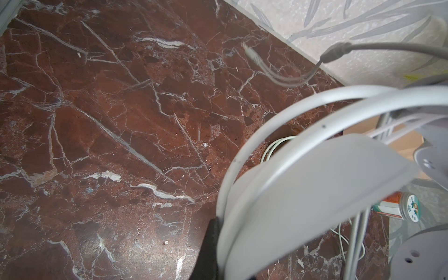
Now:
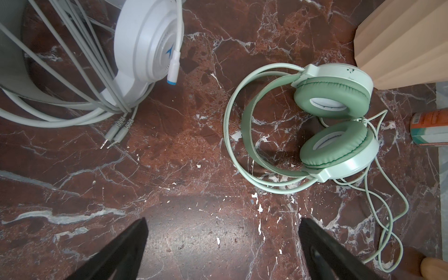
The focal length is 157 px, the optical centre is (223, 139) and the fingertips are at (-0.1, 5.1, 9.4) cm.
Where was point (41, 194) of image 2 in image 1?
[154, 175]
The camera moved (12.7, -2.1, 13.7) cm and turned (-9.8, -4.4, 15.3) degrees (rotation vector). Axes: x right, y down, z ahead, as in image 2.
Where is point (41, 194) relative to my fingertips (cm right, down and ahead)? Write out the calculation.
In image 1: (154, 175)
Lens distortion: small
Corrected for the turn = (154, 175) rotated by (9.8, 4.4, -15.3) degrees = (177, 161)
Shift in x = 177 - 41 = 136 px
Pixels from centre = 177 - 223 = -46 px
Depth = (focal length * move right - pixels from centre * move ahead) / shift = (157 * 12.7 - (-46) * 13.7) / 136 = (1993.9 - (-630.2)) / 136 = 2624.1 / 136 = 19.3 cm
Right of the camera ≈ -22.4 cm
Down from the camera ≈ 6.4 cm
From the fingertips = (right, down, depth) - fingertips = (-22.4, 6.4, 19.3) - (-0.1, 5.1, 9.4) = (-22.3, 1.3, 9.9) cm
Between the fingers? no
